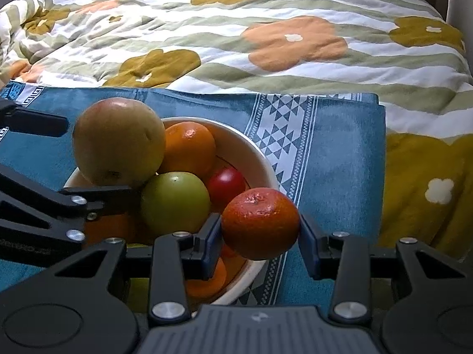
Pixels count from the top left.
**In a mirror-image copy of the picture, is the tangerine located at (259,221) farther left than the green apple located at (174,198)?
[A] no [B] yes**
B

**If this photo were mirrored top-to-bottom, would the green apple appear on the left or right of the tangerine located at (259,221)?
[A] left [B] right**
A

**Should the camera swing left or right to carry the cloth located at (322,146) away from the centre of the view?
[A] right [B] left**
B

**To move the cloth located at (322,146) off the picture by the shortest route, should it be slid left or right?
[A] left [B] right**
B

